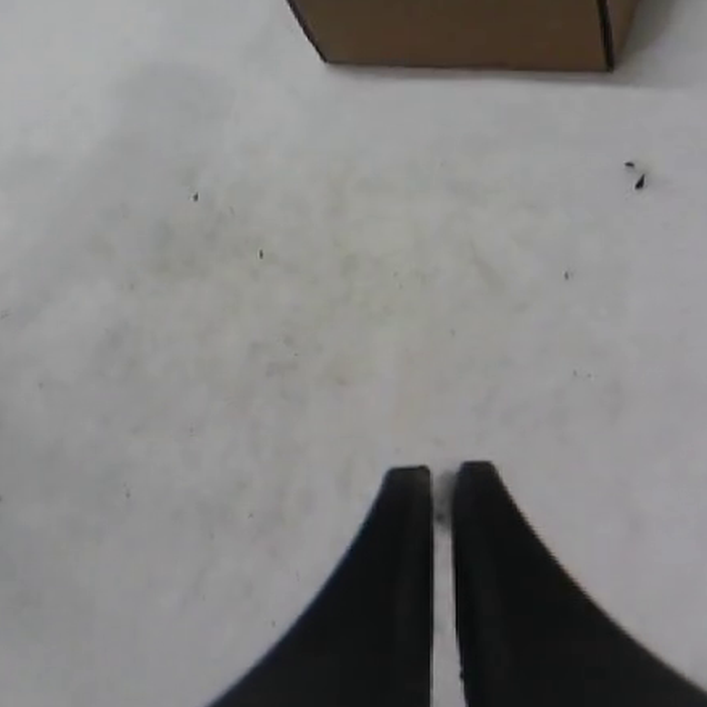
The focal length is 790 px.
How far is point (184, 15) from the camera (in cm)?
45.1
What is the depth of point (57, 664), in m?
0.278
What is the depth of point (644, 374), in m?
0.265
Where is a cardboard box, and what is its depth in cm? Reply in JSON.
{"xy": [467, 18], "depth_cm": 33.1}
